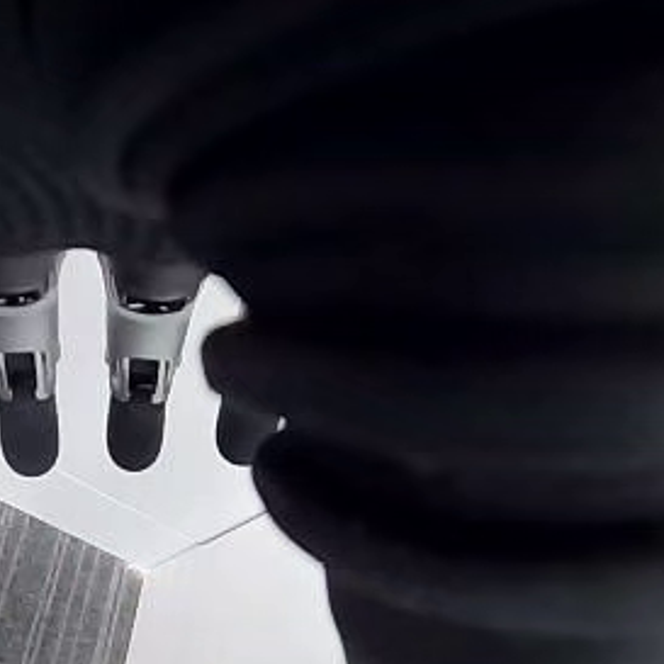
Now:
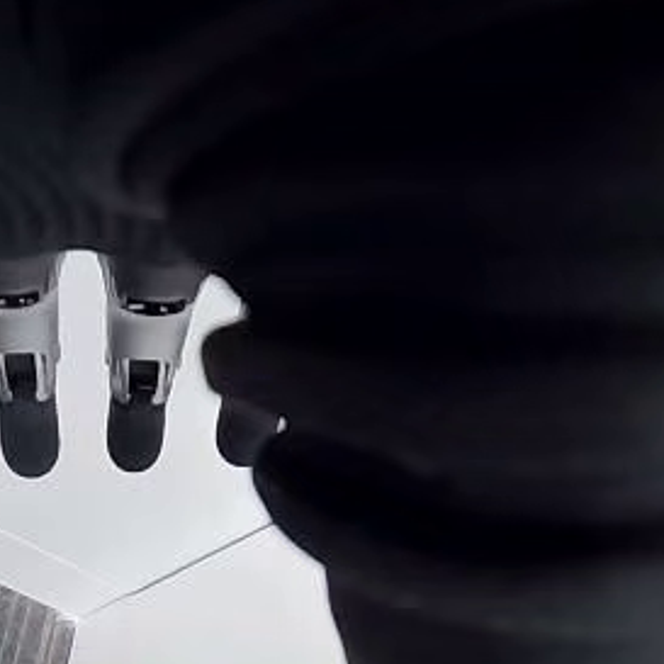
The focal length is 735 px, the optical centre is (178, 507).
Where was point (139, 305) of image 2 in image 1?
on the gripper
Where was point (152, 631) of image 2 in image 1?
[221, 583]
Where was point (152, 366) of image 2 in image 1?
on the gripper
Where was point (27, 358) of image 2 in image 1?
on the gripper
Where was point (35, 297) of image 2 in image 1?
on the gripper
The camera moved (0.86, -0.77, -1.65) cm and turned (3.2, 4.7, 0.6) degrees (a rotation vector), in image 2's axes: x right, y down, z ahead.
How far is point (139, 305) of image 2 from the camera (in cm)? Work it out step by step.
Match in image 1: it moves with the camera, so can't triangulate
Depth ≈ 12.9 cm
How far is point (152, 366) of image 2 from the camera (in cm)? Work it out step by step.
Match in image 1: it moves with the camera, so can't triangulate
Depth ≈ 14.7 cm
